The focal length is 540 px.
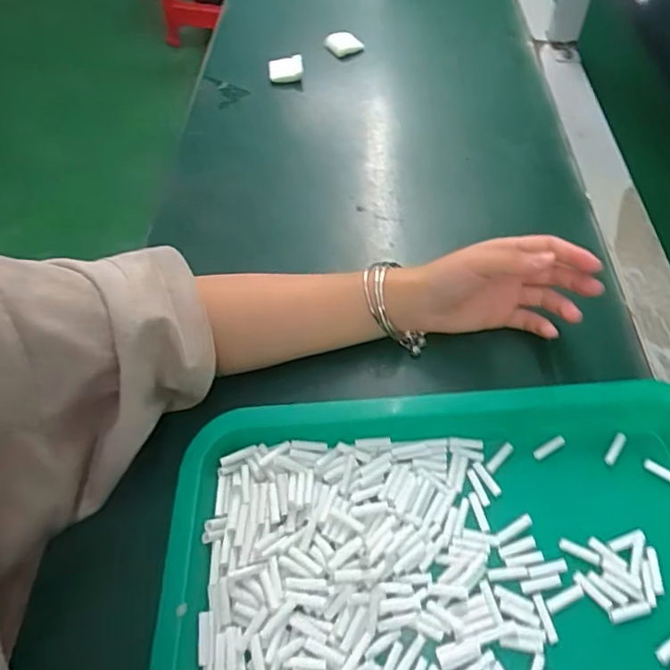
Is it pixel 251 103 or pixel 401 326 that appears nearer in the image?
pixel 401 326

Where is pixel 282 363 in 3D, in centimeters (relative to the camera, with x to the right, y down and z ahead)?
(-3.6, 1.7, 39.8)

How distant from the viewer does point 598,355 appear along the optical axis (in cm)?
38.8

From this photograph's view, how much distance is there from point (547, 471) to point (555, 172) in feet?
0.996

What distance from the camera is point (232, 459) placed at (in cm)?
35.4

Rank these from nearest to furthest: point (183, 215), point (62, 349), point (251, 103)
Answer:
point (62, 349)
point (183, 215)
point (251, 103)

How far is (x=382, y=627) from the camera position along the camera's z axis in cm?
31.4

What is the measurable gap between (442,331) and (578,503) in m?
0.141

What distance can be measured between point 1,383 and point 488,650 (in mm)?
277

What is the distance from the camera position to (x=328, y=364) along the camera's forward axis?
40.1cm

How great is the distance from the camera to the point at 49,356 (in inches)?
11.07

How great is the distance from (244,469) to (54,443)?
10.3 cm

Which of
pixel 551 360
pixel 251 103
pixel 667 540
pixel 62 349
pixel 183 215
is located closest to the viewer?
pixel 62 349

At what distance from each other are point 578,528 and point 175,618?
22.8 cm

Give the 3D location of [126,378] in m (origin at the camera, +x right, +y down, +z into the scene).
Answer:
(-0.112, 0.021, 0.315)

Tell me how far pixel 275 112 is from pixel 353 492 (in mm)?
395

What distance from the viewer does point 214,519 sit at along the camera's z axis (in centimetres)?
33.7

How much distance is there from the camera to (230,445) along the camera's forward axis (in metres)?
0.352

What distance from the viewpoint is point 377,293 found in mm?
385

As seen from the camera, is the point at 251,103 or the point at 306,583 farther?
the point at 251,103

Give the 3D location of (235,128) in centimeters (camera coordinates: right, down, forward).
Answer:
(-10.1, -21.5, 54.4)

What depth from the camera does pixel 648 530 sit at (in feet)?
1.066

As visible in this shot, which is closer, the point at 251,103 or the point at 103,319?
the point at 103,319
